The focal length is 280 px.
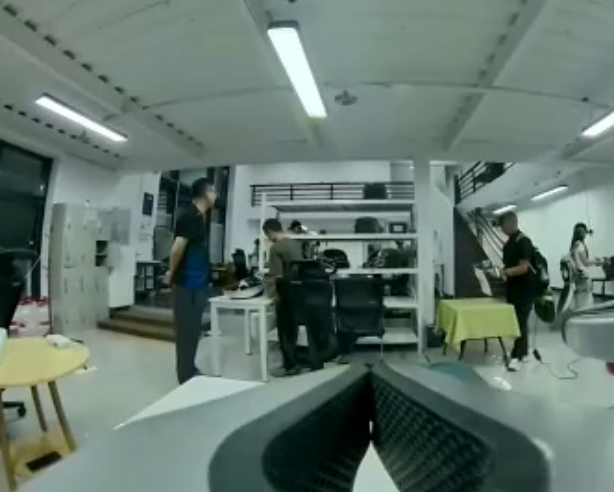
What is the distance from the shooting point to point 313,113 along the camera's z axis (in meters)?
2.49

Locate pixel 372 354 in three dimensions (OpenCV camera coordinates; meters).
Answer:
(0.723, 1.273, 3.064)

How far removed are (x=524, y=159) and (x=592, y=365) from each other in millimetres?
2981

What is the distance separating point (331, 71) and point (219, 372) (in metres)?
3.05

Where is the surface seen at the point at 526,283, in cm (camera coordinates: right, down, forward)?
(218.3, 42.3, 224.7)

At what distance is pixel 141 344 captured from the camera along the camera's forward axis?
3.37 meters

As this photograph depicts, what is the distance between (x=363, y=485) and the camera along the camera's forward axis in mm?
377

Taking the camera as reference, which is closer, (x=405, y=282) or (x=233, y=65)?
(x=233, y=65)

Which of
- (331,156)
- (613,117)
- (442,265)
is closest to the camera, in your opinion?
(613,117)

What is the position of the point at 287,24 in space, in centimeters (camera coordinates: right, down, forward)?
(-17.7, -132.7, 142.6)

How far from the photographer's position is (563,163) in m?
3.02

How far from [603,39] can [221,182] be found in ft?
20.82

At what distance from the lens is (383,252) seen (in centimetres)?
327.8

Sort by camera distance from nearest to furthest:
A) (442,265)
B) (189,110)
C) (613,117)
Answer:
(613,117), (189,110), (442,265)

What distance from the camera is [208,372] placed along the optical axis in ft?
8.73

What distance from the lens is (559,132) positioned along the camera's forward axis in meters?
2.60

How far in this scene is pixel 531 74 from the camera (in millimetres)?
1771

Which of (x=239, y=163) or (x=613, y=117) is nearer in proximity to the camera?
(x=613, y=117)

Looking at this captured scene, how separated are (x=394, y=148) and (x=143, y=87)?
322.8cm

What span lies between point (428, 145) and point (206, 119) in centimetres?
303.6

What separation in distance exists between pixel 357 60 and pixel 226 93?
142.9 centimetres

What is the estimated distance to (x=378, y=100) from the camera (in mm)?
2733

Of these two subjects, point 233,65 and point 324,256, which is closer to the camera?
point 233,65
